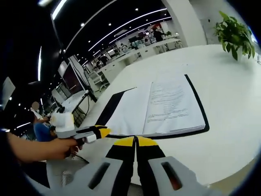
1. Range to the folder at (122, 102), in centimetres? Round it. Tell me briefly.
The distance from the camera to the folder at (122, 102) is 46 centimetres.
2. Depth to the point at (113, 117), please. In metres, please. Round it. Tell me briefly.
The point at (113, 117) has a depth from the camera of 0.39 metres.
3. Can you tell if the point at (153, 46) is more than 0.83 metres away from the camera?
yes
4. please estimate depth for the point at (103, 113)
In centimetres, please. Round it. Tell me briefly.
Measured from the camera, the point at (103, 113) is 47 centimetres away.
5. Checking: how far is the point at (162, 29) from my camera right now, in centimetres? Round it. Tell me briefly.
Measured from the camera, the point at (162, 29) is 429 centimetres away.
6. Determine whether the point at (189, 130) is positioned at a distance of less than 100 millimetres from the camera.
no
